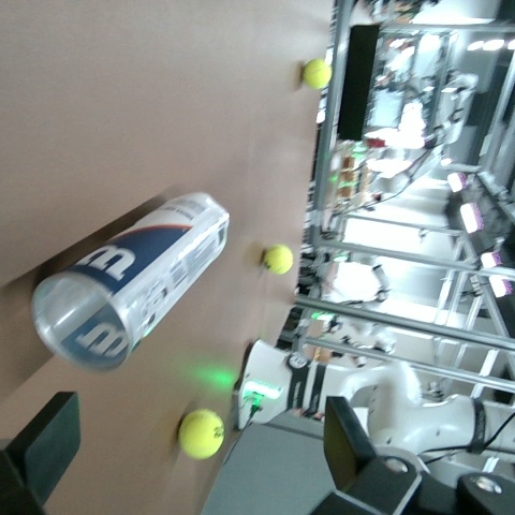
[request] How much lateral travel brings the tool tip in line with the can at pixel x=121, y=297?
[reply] My estimate is 2.3 inches to the left.
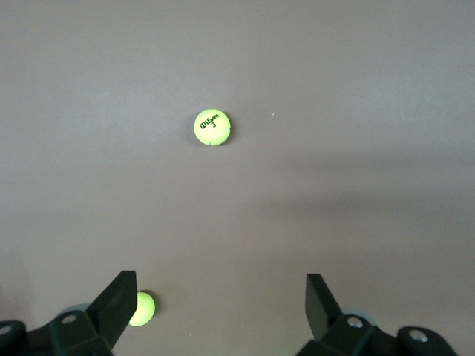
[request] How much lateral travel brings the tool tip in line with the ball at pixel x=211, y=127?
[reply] My estimate is 1.6 inches to the left.
